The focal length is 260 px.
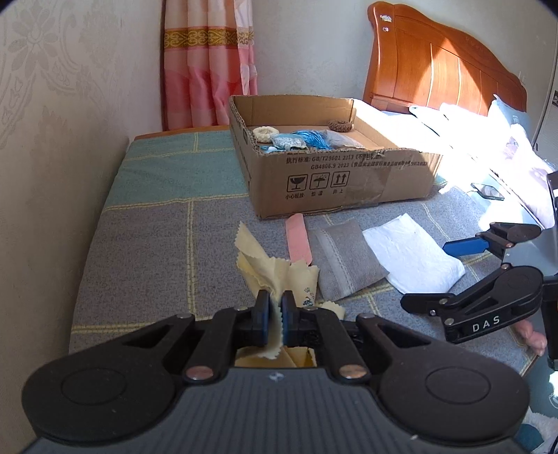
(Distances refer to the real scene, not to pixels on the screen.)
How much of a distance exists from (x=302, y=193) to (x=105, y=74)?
339mm

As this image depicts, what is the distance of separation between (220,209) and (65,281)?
0.608 feet

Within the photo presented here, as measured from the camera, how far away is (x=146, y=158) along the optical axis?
354mm

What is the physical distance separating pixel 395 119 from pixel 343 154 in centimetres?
102.5

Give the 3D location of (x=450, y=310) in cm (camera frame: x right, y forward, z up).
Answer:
(12.4, 15.0, -5.4)

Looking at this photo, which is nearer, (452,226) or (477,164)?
(452,226)

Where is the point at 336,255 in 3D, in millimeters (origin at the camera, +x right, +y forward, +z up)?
(53, 222, -19)

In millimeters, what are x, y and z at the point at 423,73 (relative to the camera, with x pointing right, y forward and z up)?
(765, 997, 829)

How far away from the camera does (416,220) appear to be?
0.975 feet

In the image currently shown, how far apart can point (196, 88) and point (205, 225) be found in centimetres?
63.5

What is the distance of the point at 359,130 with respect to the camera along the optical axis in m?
0.456

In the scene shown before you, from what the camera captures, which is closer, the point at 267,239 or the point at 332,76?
the point at 267,239

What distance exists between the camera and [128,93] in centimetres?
38.0

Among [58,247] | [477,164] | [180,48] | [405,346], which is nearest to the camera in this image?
[405,346]

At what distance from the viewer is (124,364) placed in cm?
5.4

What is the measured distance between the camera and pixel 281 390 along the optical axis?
2.02 inches

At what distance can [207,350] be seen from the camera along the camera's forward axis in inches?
2.63

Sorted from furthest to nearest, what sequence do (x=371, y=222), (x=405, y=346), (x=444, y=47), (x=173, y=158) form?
(x=444, y=47)
(x=173, y=158)
(x=371, y=222)
(x=405, y=346)

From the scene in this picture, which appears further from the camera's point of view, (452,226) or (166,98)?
(166,98)

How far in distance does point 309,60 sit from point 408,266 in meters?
1.203

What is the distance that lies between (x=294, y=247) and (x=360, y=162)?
110 millimetres

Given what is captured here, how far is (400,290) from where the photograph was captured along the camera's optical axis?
214 mm

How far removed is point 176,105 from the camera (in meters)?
0.705
